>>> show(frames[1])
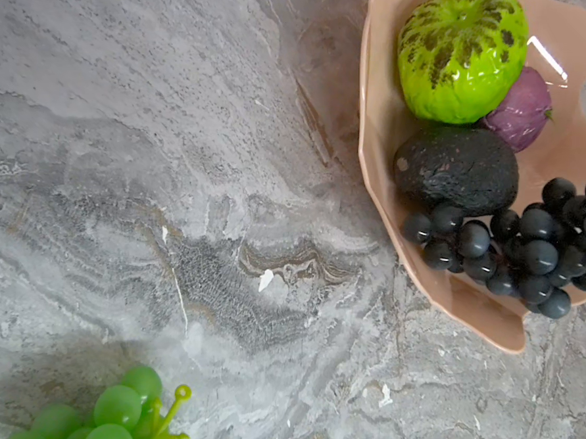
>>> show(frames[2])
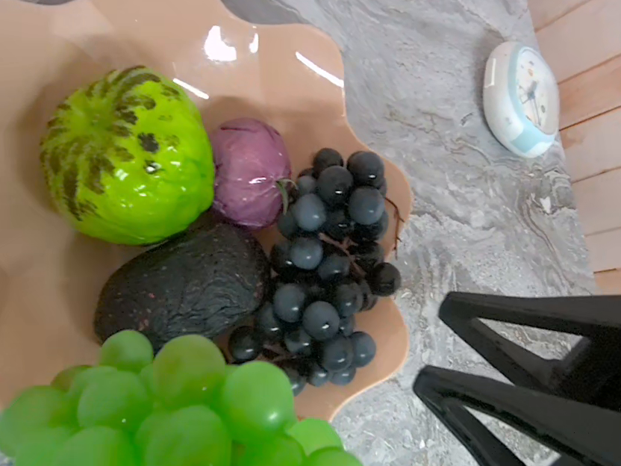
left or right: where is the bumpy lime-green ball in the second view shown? left
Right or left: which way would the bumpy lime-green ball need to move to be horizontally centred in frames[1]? left
